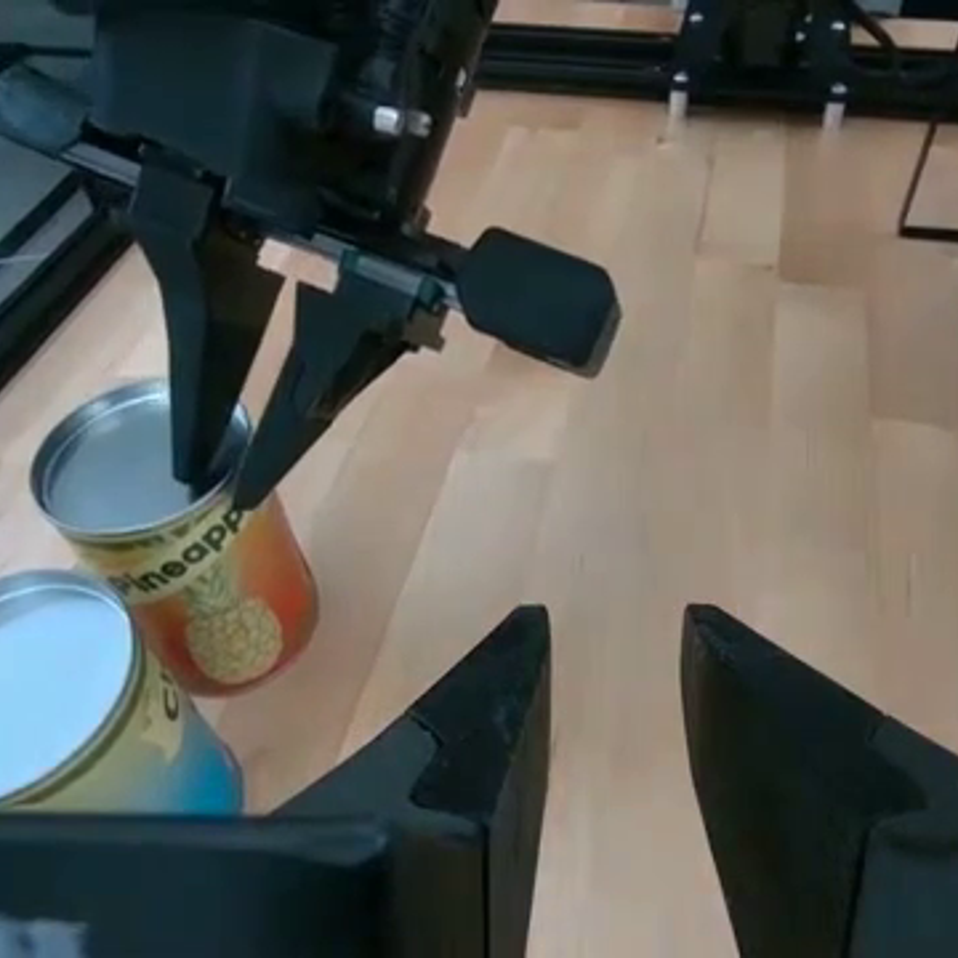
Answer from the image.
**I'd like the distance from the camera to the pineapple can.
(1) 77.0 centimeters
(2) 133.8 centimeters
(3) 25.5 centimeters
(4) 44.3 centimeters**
3

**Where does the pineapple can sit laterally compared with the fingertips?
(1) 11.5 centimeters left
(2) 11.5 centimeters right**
1

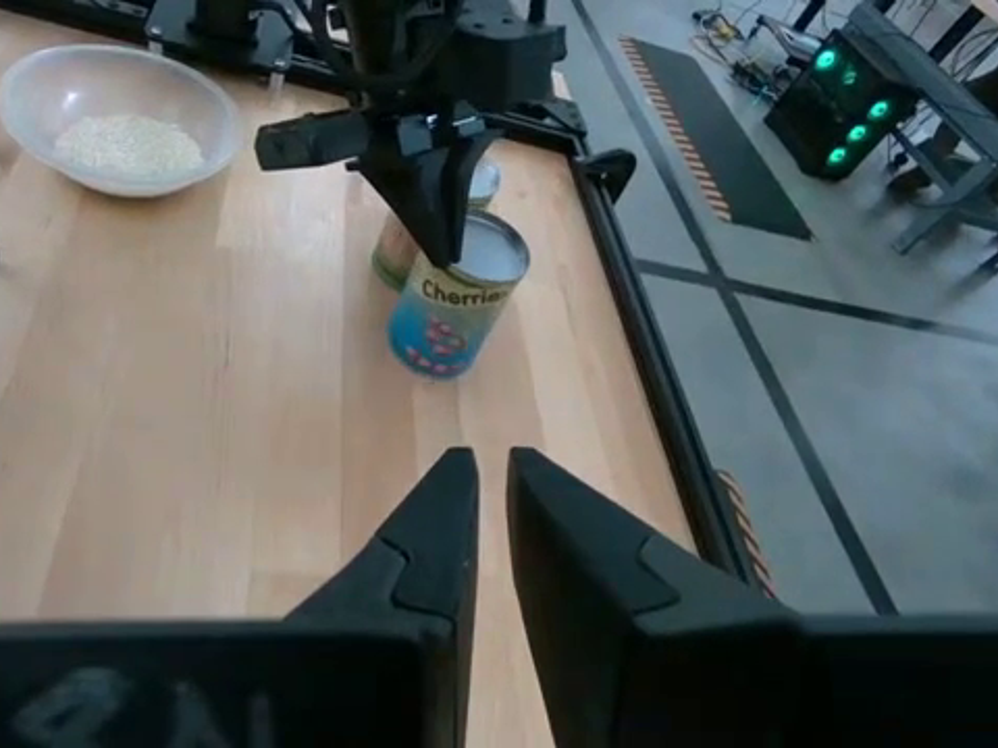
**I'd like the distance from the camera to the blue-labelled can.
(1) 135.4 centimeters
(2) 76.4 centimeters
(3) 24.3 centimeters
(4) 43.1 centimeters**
4

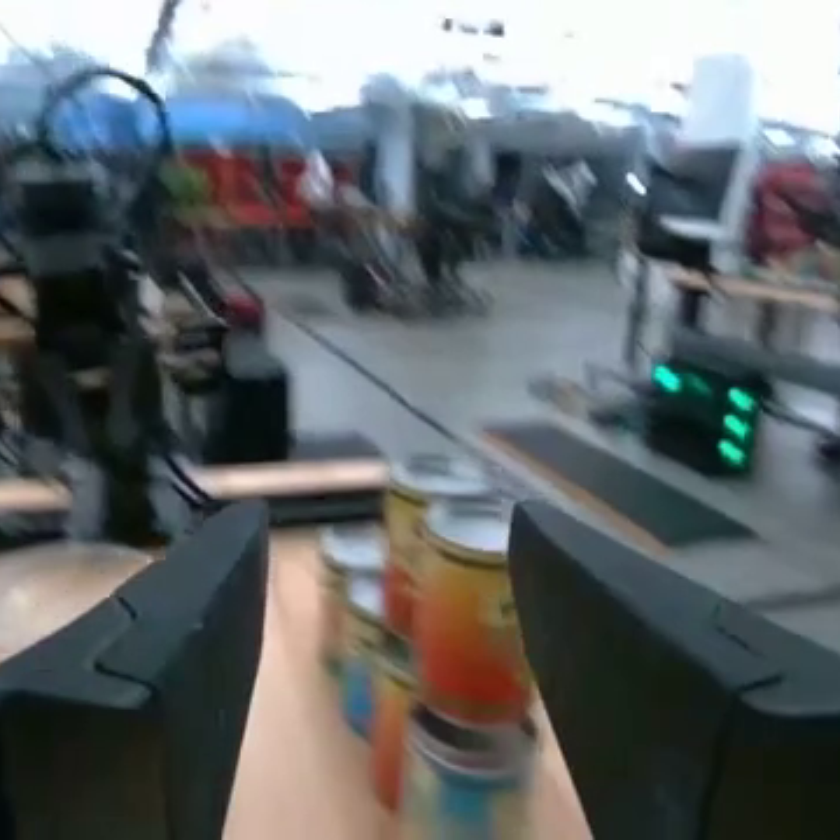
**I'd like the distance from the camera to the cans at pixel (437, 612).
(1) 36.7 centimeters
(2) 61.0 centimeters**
1

